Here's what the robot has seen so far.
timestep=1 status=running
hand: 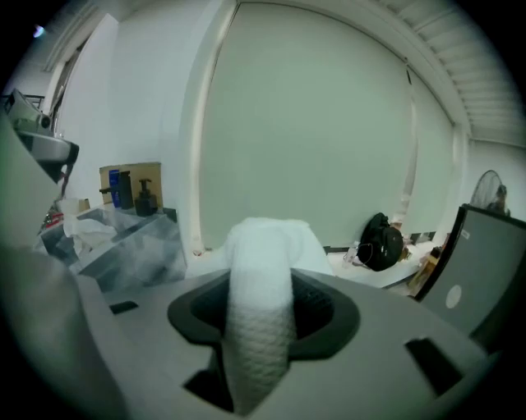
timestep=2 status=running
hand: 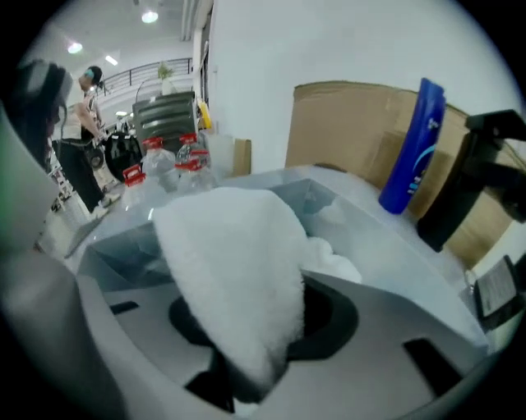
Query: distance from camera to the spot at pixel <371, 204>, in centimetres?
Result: 14.8 centimetres
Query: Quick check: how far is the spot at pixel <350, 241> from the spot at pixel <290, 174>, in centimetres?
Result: 14.4 centimetres
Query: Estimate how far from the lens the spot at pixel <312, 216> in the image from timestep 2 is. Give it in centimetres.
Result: 21.8 centimetres
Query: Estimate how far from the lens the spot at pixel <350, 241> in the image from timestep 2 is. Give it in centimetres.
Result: 15.8 centimetres
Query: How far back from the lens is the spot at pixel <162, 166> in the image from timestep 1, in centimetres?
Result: 44.0 centimetres
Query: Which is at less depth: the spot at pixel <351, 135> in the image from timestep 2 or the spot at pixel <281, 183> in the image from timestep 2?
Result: the spot at pixel <281, 183> in the image from timestep 2
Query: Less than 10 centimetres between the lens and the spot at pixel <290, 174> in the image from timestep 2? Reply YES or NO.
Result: NO
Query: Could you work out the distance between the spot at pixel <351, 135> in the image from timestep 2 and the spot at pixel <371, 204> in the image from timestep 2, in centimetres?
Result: 17.5 centimetres
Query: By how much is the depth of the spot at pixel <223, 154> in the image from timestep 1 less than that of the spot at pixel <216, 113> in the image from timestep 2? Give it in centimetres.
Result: 59.9 centimetres
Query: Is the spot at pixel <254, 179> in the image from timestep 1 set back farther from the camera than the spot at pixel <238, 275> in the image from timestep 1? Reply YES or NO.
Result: YES
